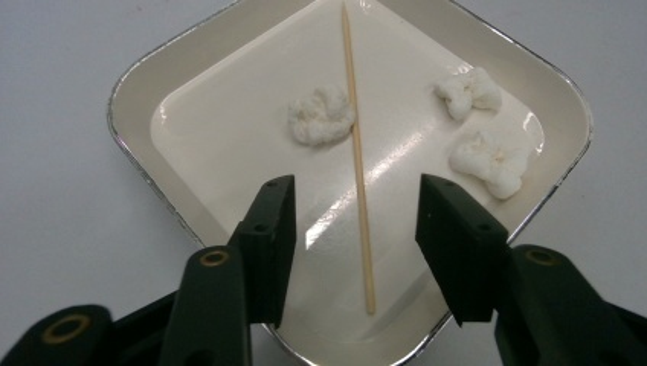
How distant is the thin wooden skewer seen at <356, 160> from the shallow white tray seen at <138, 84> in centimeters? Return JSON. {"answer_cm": 9.6}
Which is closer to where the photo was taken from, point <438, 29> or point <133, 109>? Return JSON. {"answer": "point <133, 109>"}
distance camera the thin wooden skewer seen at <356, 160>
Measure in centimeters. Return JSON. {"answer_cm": 13.7}
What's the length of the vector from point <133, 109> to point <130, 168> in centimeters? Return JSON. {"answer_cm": 2.5}
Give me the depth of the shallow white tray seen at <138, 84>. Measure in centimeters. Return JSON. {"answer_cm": 13.6}
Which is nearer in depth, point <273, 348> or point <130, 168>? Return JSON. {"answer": "point <273, 348>"}
